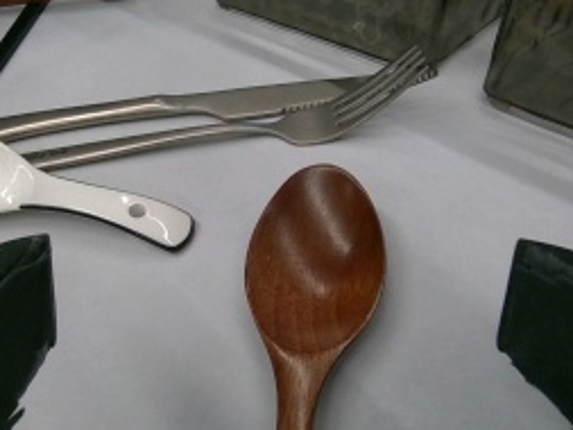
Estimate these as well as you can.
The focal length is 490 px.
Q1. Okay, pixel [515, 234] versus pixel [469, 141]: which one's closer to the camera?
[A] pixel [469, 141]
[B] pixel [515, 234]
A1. B

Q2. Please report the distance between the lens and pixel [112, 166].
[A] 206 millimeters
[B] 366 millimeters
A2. A

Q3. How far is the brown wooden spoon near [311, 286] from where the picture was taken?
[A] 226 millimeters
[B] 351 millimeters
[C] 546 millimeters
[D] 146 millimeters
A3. D

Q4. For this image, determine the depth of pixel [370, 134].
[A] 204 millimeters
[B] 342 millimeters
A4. A

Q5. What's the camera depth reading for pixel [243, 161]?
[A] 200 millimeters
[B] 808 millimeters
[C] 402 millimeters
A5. A

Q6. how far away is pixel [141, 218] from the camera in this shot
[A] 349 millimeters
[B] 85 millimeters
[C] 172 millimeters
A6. C

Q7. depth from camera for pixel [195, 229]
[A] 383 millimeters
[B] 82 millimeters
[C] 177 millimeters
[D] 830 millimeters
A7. C

